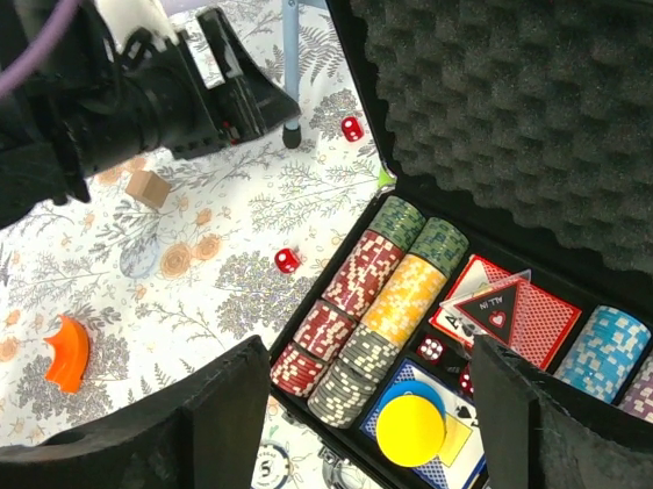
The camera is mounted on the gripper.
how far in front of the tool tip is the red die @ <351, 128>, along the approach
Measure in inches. It's 14.1 inches.
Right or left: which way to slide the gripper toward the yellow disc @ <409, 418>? Looks like right.
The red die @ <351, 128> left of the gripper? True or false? true
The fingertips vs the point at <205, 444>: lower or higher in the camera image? In the camera image, the fingertips appear higher than the point at <205, 444>.
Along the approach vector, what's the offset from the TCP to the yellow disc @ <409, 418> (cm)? 7.7 centimeters from the fingertips.
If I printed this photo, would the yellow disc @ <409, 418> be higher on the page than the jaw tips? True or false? False.
